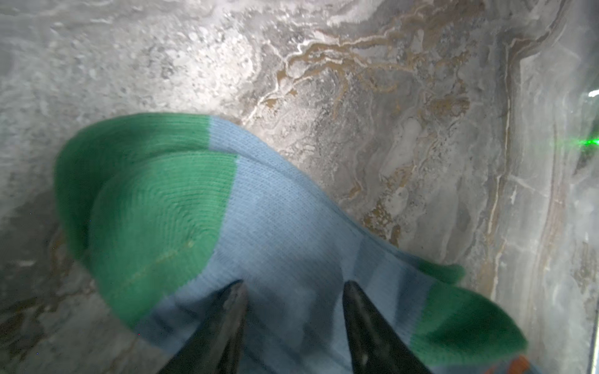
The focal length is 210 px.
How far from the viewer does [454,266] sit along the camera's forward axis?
125 millimetres

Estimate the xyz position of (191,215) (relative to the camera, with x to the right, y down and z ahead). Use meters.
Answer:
(-0.042, 0.015, 0.085)

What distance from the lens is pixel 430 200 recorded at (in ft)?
0.403

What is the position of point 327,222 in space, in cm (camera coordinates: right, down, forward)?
(1.6, 2.1, 10.5)

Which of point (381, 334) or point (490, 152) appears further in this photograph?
point (490, 152)

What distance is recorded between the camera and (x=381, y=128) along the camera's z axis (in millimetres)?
118

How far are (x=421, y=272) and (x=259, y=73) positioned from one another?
0.132m

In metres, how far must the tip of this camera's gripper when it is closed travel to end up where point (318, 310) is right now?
0.015

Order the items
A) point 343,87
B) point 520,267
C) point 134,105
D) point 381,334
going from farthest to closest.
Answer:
point 520,267 > point 343,87 > point 134,105 > point 381,334

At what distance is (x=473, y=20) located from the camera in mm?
134

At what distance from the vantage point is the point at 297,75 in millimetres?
109

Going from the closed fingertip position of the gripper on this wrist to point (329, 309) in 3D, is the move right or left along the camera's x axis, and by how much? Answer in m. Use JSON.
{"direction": "right", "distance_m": 0.017}

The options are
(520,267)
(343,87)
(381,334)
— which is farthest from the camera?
(520,267)

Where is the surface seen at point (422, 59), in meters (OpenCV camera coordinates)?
(0.076, -0.066, 0.126)

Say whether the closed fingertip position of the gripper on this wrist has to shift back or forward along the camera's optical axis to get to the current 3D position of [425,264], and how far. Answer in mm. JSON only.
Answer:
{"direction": "forward", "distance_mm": 26}

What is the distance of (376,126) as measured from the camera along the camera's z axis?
4.63 inches

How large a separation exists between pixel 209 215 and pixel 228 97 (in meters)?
0.053

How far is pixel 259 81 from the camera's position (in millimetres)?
105

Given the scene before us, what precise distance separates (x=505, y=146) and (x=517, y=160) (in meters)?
0.013

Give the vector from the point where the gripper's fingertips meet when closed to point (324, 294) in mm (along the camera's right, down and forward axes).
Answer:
(15, 2, 6)

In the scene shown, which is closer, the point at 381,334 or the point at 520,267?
the point at 381,334

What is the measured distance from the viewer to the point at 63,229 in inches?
3.37

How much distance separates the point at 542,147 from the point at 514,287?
0.294 feet

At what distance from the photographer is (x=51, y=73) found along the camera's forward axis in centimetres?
8.7

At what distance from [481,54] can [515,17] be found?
4.1cm

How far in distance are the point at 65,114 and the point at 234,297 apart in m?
0.100

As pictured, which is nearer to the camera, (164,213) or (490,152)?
(164,213)
